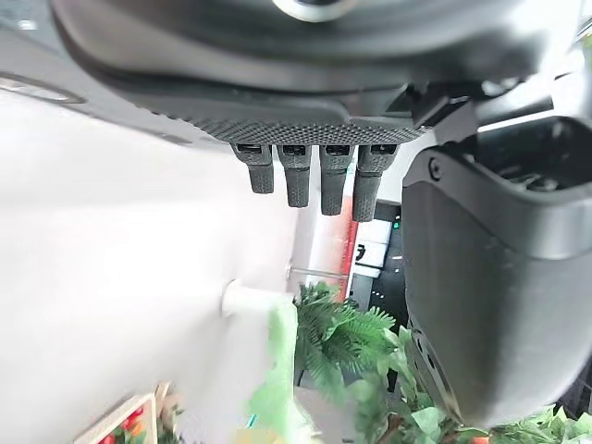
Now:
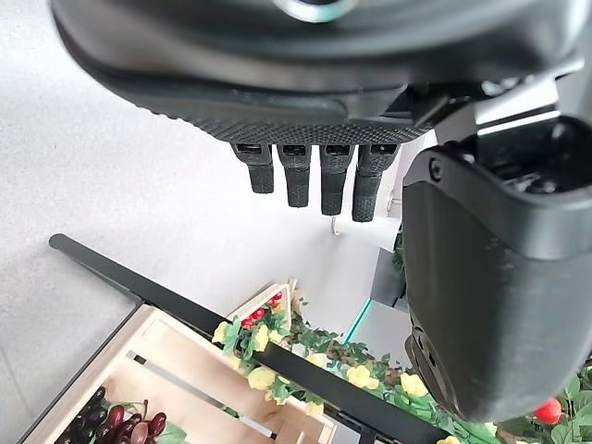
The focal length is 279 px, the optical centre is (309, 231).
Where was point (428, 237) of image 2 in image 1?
on the gripper
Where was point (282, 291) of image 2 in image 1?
[144, 405]
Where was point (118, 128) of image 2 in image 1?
out of view
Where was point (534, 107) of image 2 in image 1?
moved
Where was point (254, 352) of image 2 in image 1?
out of view
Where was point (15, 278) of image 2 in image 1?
out of view
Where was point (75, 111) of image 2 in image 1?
out of view
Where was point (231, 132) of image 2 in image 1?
on the gripper
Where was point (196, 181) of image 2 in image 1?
[15, 283]
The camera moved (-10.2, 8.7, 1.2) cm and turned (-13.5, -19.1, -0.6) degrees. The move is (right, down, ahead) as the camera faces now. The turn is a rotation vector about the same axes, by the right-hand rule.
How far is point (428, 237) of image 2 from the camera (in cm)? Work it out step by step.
Same point in image 1: it moves with the camera, so can't triangulate
Depth ≈ 6.9 cm
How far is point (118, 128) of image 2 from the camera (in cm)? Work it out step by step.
Same point in image 1: out of view, so can't triangulate
Depth ≈ 63.0 cm
